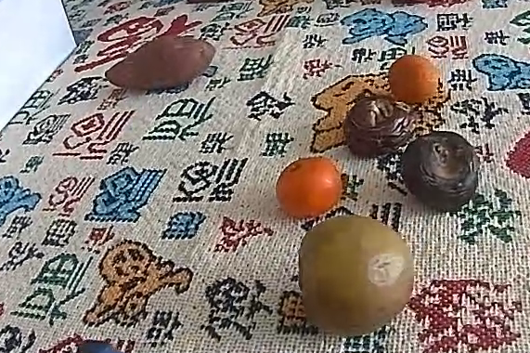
[INFO] gripper opening for the kiwi at <353, 262> (millimeters): 44
[INFO] the kiwi at <353, 262> z distance from camera (millimeters): 212
